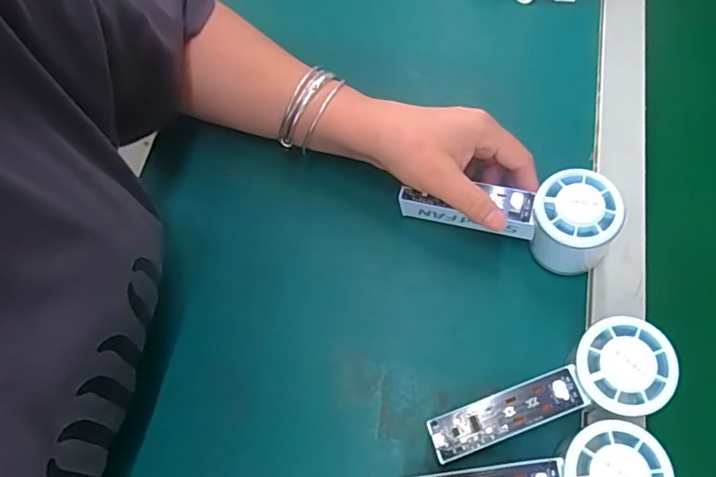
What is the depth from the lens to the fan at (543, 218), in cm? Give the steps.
Edge pixels: (402, 216), (619, 193)
True size parallel to the image plane ≈ 15.5 cm
Apparent size = sqrt((619 - 402)^2 + (216 - 193)^2) = 218 px
Focal length ≈ 520 px
Depth = focal length * true size / apparent size = 520 * 15.5 / 218 = 37.0 cm
